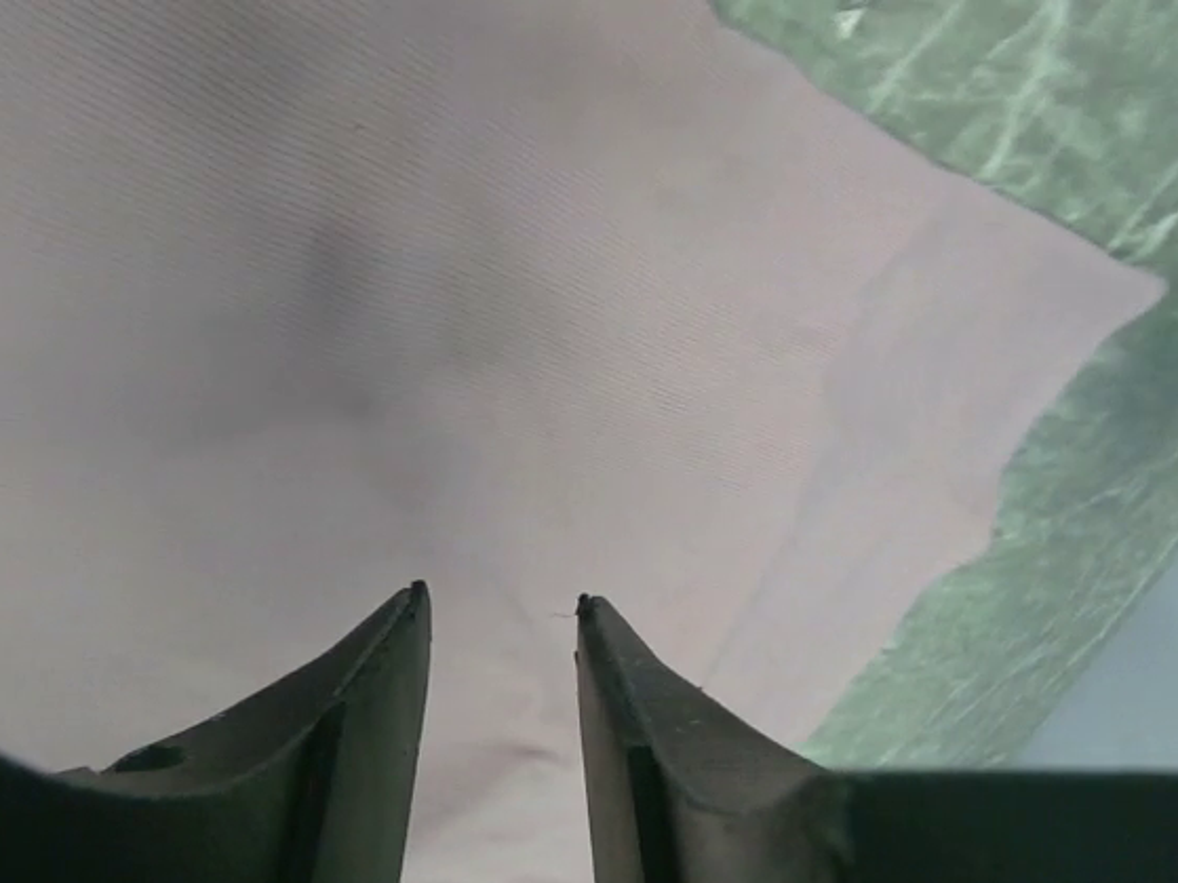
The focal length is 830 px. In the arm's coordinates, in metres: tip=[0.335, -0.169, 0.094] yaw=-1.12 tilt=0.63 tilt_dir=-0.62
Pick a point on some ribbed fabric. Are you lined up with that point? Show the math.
Ribbed fabric: pixel (521, 304)
Where the gripper would land if lowered straight down: (349, 436)
Error right in the image ≈ 0.047 m
Error up in the image ≈ 0.025 m
Image right, in the arm's axes = (cos(yaw), sin(yaw)) = (cos(-1.12), sin(-1.12)) = (0.436, -0.900)
Image up, in the arm's axes = (-sin(yaw), cos(yaw)) = (0.900, 0.436)
Move = error right × image right + error up × image up = 0.047 × (0.436, -0.900) + 0.025 × (0.900, 0.436) = (0.043, -0.031) m
Goal = tip + move = (0.335, -0.169) + (0.043, -0.031) = (0.378, -0.200) m
Distance to move = √(0.043² + (-0.031)²) = 0.053 m
Lined up (within 0.02 m)? 0.053 ≥ 0.02, so no
